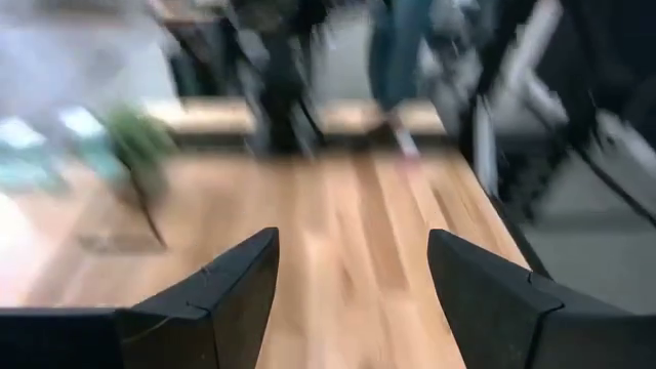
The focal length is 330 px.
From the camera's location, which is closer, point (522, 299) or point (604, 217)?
point (522, 299)

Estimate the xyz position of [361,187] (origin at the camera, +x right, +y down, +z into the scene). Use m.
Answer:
(0.055, 0.000, 0.585)

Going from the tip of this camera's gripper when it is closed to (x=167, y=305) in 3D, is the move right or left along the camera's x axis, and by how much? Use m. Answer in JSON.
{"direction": "left", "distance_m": 0.039}

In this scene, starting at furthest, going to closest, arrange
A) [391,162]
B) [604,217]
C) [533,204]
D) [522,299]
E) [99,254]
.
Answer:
[604,217], [533,204], [391,162], [99,254], [522,299]

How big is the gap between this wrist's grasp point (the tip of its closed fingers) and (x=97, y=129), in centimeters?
32.5

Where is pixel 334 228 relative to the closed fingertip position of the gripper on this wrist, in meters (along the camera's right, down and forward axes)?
(-0.003, 0.043, 0.399)

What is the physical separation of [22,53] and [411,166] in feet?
12.861

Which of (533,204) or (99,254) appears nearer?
(99,254)

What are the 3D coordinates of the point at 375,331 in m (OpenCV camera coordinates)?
(0.054, 0.170, 0.389)

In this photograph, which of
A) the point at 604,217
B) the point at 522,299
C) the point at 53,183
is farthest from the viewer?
the point at 604,217

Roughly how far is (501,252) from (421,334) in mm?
192

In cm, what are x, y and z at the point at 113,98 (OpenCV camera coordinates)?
(-163.4, -66.6, 247.7)

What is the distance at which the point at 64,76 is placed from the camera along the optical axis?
269.4 centimetres

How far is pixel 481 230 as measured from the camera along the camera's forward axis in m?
0.519

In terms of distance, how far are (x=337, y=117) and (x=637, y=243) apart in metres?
1.697

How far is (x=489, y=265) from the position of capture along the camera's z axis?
7.7 centimetres

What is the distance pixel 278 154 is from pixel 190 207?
0.619 feet

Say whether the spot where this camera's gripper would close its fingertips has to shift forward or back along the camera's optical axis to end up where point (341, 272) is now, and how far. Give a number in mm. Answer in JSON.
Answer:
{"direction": "forward", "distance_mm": 340}

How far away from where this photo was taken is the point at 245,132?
671 millimetres

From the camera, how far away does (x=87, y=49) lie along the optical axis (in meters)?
3.118

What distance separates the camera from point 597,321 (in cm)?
4.8

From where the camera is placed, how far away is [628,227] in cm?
163.0

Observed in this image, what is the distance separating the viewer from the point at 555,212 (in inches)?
66.45

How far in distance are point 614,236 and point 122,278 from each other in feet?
6.584

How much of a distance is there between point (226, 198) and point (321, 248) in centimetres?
18.6

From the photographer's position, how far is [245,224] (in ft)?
1.658
